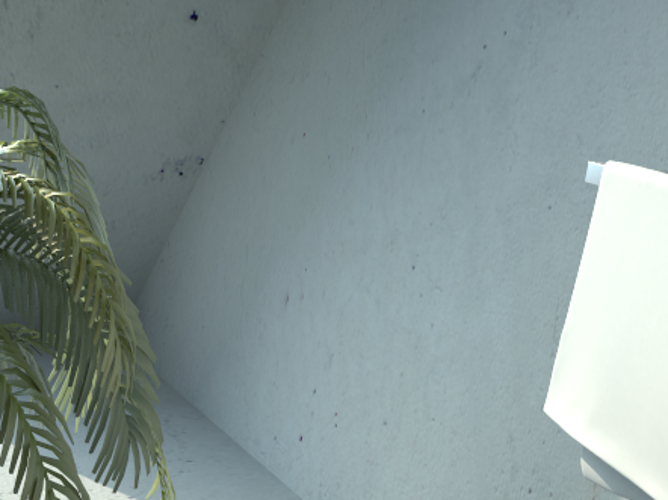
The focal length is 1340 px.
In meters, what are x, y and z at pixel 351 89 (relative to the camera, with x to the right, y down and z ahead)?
(0.04, -0.33, 2.78)

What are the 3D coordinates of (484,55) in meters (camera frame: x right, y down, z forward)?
(0.27, -0.35, 2.36)

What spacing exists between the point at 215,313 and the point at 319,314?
0.54m

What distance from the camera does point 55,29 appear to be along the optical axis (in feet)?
9.78

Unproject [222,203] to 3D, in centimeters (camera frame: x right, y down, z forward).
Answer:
(-27, -11, 332)

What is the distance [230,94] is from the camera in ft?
10.7

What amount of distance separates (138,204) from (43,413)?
1.68 meters

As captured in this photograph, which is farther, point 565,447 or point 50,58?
point 50,58

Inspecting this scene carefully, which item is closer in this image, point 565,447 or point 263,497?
point 565,447

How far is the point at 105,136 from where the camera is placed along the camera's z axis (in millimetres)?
3266

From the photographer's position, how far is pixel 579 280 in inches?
69.0

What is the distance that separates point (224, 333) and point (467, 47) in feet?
3.71

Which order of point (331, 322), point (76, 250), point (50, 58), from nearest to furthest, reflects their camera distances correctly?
point (76, 250)
point (331, 322)
point (50, 58)

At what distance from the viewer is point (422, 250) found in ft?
8.18

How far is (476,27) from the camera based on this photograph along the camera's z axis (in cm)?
239

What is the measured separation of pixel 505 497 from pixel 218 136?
1464 mm

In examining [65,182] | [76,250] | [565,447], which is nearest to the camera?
[76,250]

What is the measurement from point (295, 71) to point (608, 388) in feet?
4.98

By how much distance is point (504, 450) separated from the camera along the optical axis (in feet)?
7.28

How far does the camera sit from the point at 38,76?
307 cm

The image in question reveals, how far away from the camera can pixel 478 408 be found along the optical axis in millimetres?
2294

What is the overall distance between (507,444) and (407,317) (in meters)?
0.39

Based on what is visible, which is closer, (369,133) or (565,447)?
(565,447)
